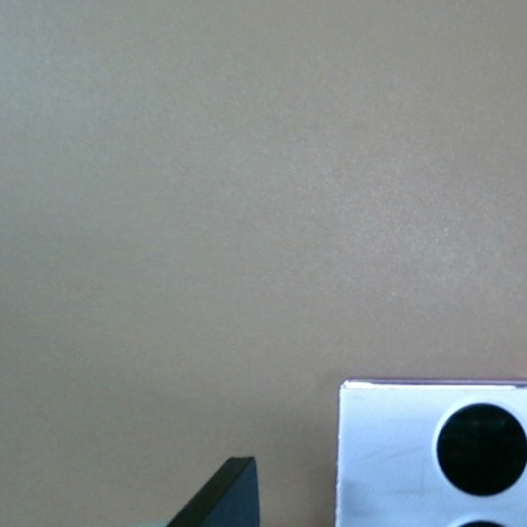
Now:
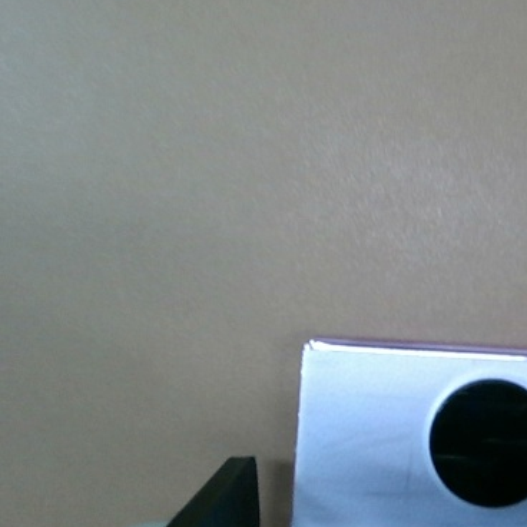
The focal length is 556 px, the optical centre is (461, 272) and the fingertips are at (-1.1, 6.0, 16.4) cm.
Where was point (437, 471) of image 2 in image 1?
[443, 472]
